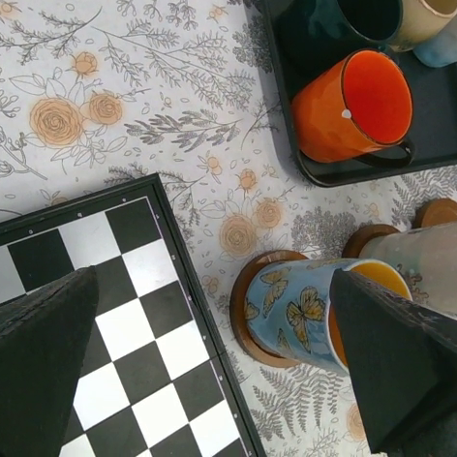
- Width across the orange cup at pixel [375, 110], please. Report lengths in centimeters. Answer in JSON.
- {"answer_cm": 11.1}
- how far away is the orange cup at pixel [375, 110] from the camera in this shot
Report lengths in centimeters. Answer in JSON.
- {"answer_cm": 40.5}
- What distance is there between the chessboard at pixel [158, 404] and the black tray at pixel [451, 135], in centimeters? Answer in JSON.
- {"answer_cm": 49.4}
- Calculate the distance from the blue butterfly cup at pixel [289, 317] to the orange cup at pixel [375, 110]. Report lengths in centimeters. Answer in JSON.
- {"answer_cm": 22.9}
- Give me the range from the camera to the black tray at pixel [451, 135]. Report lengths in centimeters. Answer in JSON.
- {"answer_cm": 54.7}
